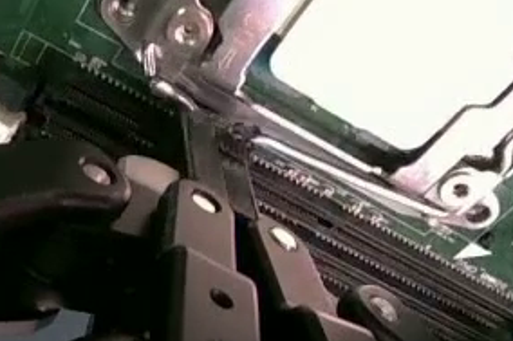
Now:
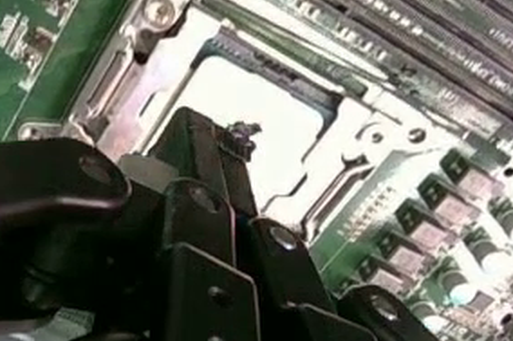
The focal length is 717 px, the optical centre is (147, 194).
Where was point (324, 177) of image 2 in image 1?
out of view
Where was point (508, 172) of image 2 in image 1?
out of view
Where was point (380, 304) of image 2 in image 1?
on the gripper
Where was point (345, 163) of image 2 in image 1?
out of view
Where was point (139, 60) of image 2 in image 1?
out of view
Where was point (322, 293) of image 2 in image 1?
on the gripper
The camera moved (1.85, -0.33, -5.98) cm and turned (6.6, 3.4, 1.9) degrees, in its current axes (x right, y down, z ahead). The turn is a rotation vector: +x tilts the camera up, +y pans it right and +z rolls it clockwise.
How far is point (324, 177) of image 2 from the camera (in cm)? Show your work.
Match in image 1: out of view, so can't triangulate
Depth ≈ 20.5 cm
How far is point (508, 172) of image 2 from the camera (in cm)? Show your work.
Match in image 1: out of view, so can't triangulate
Depth ≈ 20.9 cm
